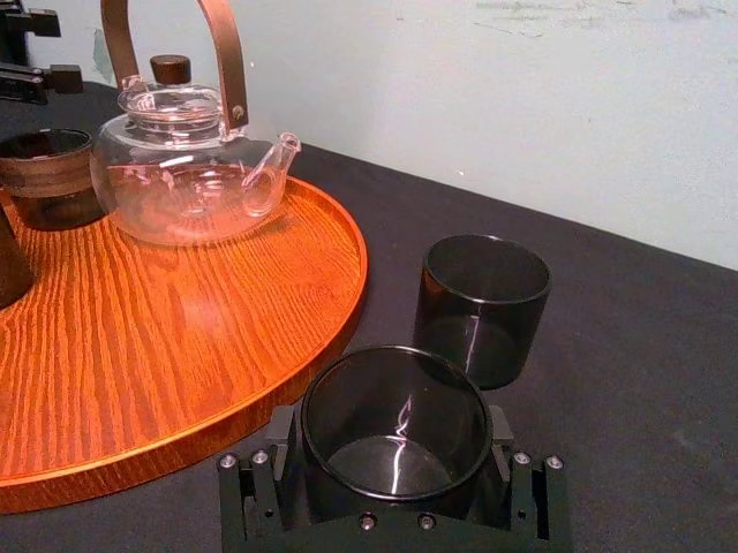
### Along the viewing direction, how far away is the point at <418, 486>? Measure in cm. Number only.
18.2

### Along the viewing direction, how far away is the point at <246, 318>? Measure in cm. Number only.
27.8

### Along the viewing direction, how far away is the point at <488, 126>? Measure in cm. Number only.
42.6

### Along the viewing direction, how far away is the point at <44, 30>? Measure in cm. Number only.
36.7

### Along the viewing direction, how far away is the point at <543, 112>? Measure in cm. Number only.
39.3

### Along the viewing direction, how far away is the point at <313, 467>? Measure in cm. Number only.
15.5

